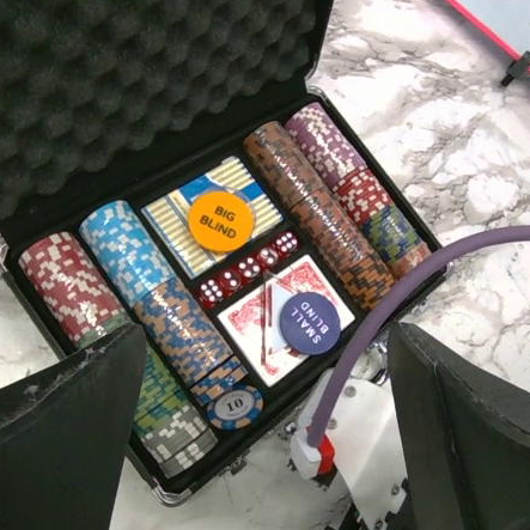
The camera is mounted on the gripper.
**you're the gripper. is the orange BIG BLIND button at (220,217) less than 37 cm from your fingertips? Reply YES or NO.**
YES

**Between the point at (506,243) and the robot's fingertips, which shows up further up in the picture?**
the point at (506,243)

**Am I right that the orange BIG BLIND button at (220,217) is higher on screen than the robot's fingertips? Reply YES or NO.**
YES

